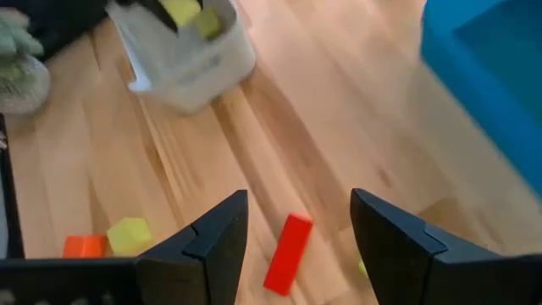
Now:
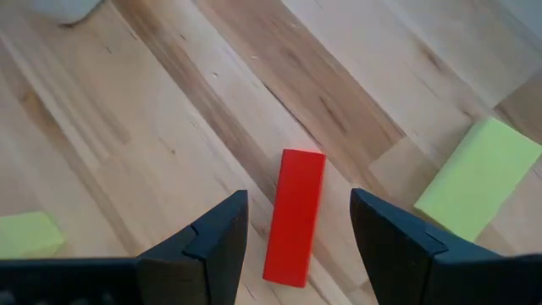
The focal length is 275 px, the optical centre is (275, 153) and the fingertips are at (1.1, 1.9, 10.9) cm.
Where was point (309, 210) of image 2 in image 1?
[296, 251]
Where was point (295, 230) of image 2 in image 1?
[287, 260]
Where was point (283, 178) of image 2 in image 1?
[285, 229]
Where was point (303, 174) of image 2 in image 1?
[297, 229]
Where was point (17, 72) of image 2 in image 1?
[149, 136]
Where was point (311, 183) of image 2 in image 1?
[301, 235]
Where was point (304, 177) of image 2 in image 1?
[297, 231]
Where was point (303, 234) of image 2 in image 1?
[292, 263]
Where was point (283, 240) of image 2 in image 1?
[278, 264]
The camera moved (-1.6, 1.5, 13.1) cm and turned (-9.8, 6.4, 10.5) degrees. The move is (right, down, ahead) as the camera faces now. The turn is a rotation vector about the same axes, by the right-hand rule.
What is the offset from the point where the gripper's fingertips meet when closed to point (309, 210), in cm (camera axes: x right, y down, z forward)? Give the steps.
Match in image 1: (296, 251)
Lens distortion: small
With the camera's turn undone = (296, 251) rotated by (9.8, -6.4, -10.5) degrees = (278, 198)
Parallax in x = 278 - 309 = -31 px
Pixels from centre = 278 - 275 = 3 px
Depth = (focal length * move right - pixels from centre * move ahead) / parallax = (275 * (-1.6) - 3 * 13.1) / (-31) = (-440 - 39.3) / (-31) = -479.3 / (-31) = 15.5 cm
Right of the camera = (x - centre x) * depth / focal length = (309 - 275) * 15.5 / 275 = 1.9 cm
Down from the camera = (y - centre y) * depth / focal length = (210 - 153) * 15.5 / 275 = 3.2 cm
Offset = (right, down, depth) - fingertips = (1.9, 3.2, 15.5) - (1.1, 1.9, 10.9) = (0.8, 1.3, 4.6) cm
Would closing now pinch that exact spot? no
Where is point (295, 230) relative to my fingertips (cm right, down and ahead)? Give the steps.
Match in image 1: (287, 260)
Lens distortion: small
With the camera's turn undone = (287, 260) rotated by (9.8, -6.4, -10.5) degrees = (271, 208)
Parallax in x = 271 - 295 = -24 px
Pixels from centre = 271 - 275 = -4 px
Depth = (focal length * move right - pixels from centre * move ahead) / parallax = (275 * (-1.6) - (-4) * 13.1) / (-24) = (-440 - (-52.4)) / (-24) = -387.6 / (-24) = 16.2 cm
Right of the camera = (x - centre x) * depth / focal length = (295 - 275) * 16.2 / 275 = 1.2 cm
Down from the camera = (y - centre y) * depth / focal length = (230 - 153) * 16.2 / 275 = 4.5 cm
Offset = (right, down, depth) - fingertips = (1.2, 4.5, 16.2) - (1.1, 1.9, 10.9) = (0.1, 2.6, 5.3) cm
Would closing now pinch that exact spot? no
